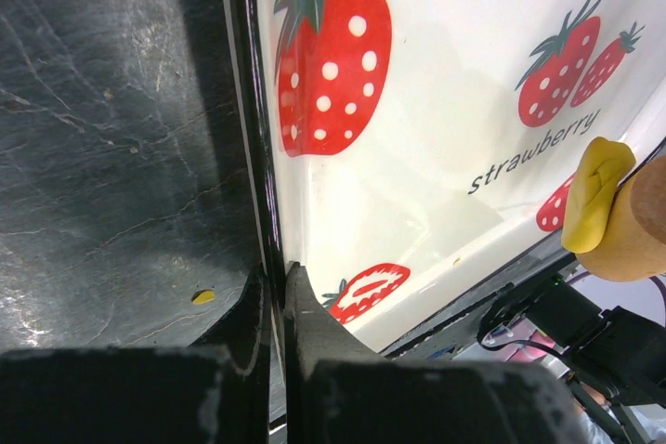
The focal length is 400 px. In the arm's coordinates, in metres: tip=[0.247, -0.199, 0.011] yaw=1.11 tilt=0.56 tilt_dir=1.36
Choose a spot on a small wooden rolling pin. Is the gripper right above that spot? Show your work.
Small wooden rolling pin: pixel (630, 257)
Going straight down, the gripper lands at: (270, 262)
Gap right in the picture ≈ 0.143 m
Gap up in the picture ≈ -0.015 m
Picture right, in the arm's axes = (cos(yaw), sin(yaw)) = (cos(1.11), sin(1.11)) = (0.445, 0.896)
Picture up, in the arm's axes = (-sin(yaw), cos(yaw)) = (-0.896, 0.445)
Move = gap right · picture right + gap up · picture up = 0.143 · (0.445, 0.896) + (-0.015) · (-0.896, 0.445) = (0.077, 0.121) m
Goal = tip + move = (0.247, -0.199) + (0.077, 0.121) = (0.324, -0.078) m
Distance to move = √(0.077² + 0.121²) = 0.143 m
Lined up (within 0.02 m)? 0.143 ≥ 0.02, so no
